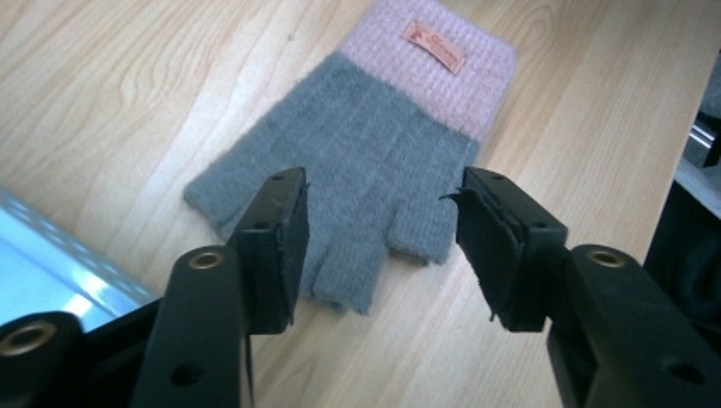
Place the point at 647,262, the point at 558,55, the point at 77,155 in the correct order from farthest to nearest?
the point at 558,55, the point at 647,262, the point at 77,155

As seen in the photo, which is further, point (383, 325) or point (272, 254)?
point (383, 325)

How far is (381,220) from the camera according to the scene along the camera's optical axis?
18.1 cm

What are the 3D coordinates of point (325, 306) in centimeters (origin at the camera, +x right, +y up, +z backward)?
(-1.6, -4.8, -17.1)

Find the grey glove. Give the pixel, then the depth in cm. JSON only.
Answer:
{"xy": [366, 170], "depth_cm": 18.7}

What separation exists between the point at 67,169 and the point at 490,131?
0.218m

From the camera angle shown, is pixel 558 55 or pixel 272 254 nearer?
pixel 272 254

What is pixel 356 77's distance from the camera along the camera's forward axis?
0.181 m

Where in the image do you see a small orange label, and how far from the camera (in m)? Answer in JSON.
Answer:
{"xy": [436, 46], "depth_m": 0.174}

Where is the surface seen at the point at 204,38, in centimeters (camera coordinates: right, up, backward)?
(-8.7, 9.2, -20.4)

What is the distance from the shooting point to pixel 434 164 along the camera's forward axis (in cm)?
18.2

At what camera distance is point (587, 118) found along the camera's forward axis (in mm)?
224

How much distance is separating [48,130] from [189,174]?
7.0 cm

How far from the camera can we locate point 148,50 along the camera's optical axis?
197mm

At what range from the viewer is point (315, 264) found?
0.552ft

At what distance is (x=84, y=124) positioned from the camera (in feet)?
0.590

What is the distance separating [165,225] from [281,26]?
12.9cm

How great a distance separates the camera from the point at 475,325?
17.8cm

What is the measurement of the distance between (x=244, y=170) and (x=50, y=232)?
0.271 feet
